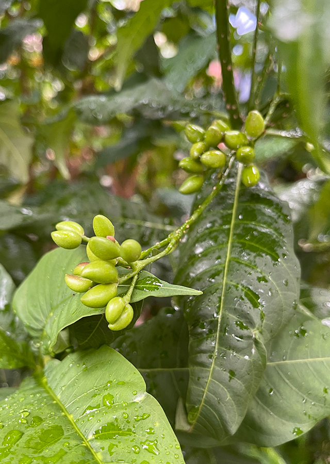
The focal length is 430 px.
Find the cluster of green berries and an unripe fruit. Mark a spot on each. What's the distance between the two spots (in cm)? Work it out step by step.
Cluster of green berries: pixel (100, 268), depth ≈ 13.5 cm
Unripe fruit: pixel (100, 272), depth ≈ 13.5 cm
Offset in the image plane ≈ 0.1 cm
Depth offset = 13.5 − 13.5 = 0.0 cm
Straight-line distance = √(offset in the image plane² + depth offset²) = √(0.1² + 0.0²) = 0.1 cm
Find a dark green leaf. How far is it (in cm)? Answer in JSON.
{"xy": [234, 299], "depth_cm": 16.8}
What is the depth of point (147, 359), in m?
0.200
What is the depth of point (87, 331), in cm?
15.9
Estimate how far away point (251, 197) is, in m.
0.198
